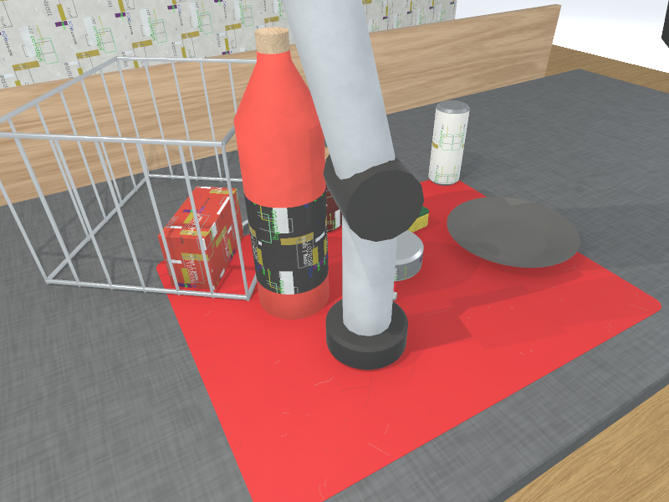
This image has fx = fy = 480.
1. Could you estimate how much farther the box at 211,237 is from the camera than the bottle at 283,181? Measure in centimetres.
13.0cm
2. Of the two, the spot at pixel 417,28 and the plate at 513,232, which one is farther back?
the spot at pixel 417,28
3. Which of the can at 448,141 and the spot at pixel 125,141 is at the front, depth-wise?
the spot at pixel 125,141
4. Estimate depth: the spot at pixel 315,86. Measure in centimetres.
35.0cm
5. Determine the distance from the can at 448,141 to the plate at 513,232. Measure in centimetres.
18.5cm
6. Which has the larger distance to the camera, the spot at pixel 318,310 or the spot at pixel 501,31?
the spot at pixel 501,31
